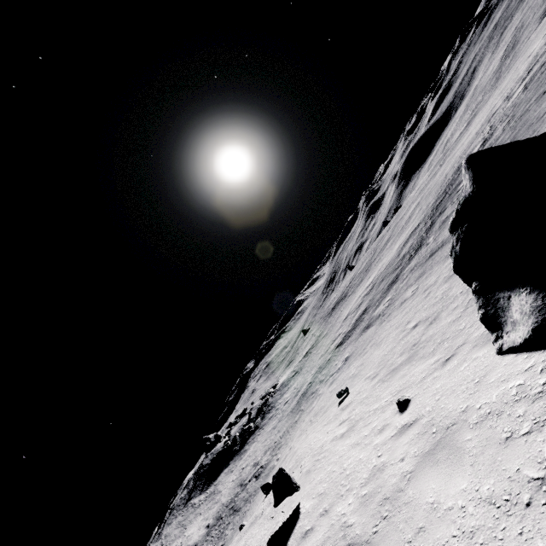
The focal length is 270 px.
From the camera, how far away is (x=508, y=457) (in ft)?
8.57

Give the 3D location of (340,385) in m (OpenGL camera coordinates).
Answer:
(3.37, -5.57, -13.55)

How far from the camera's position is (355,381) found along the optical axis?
11.6 metres

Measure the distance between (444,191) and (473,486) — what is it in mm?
23061

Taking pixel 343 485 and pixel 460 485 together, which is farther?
pixel 343 485

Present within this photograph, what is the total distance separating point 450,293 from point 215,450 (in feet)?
139

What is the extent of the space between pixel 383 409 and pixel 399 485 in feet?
10.1

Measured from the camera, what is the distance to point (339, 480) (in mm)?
5062

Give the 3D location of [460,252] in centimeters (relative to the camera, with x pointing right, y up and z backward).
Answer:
(393, 44, -573)

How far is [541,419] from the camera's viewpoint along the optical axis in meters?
2.64

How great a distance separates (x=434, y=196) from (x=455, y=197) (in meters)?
6.79

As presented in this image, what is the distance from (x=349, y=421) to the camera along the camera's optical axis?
7930 mm

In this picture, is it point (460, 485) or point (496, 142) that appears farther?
point (496, 142)

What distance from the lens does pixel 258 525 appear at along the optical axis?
7160 mm

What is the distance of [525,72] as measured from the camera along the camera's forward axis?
59.6 ft

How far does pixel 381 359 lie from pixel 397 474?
7122mm

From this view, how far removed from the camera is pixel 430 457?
3.52 meters

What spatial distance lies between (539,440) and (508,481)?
0.47 meters

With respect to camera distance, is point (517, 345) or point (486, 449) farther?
point (517, 345)

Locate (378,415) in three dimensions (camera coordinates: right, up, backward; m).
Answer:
(2.50, -3.36, -6.46)

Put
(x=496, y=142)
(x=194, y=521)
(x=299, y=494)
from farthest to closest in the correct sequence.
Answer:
1. (x=194, y=521)
2. (x=496, y=142)
3. (x=299, y=494)

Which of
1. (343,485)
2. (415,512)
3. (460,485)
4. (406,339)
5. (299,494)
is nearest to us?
(460,485)

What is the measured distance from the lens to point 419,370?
22.7 feet
